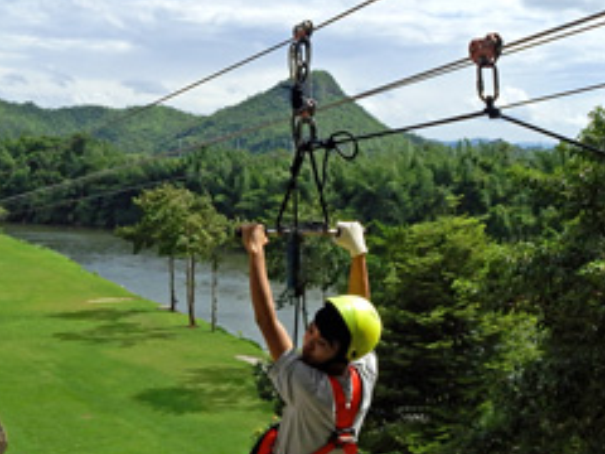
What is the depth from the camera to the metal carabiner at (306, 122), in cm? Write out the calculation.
Opposite edges: (303, 95), (307, 150)
Physical size across the view ≈ 38.1 cm
Apparent size = √((307 - 303)² + (150 - 95)²) = 55 px
Focal length ≈ 930 px
Depth = focal length × physical size / apparent size = 930 × 38.1 / 55 = 644.2 cm
